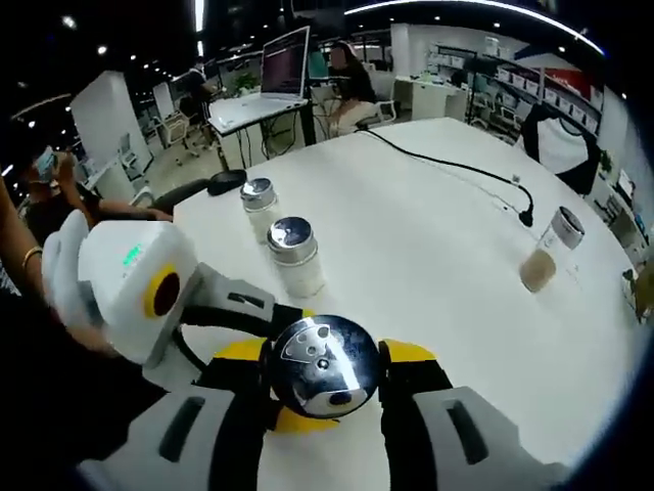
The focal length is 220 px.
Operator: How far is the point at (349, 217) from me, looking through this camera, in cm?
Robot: 33.7
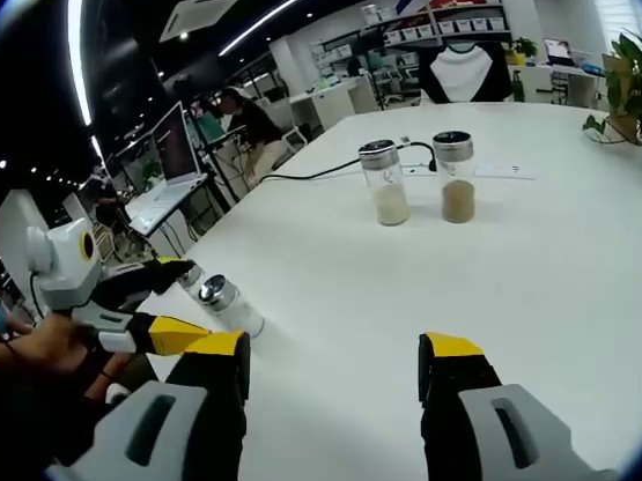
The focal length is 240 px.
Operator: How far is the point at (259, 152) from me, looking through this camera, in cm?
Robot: 202.8
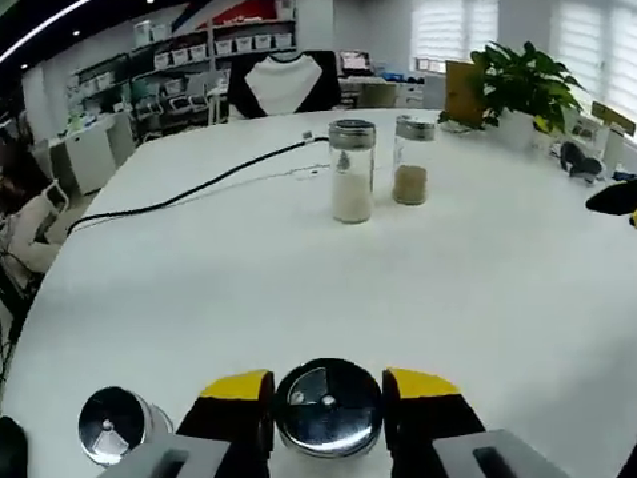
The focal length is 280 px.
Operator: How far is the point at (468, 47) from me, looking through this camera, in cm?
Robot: 229.7
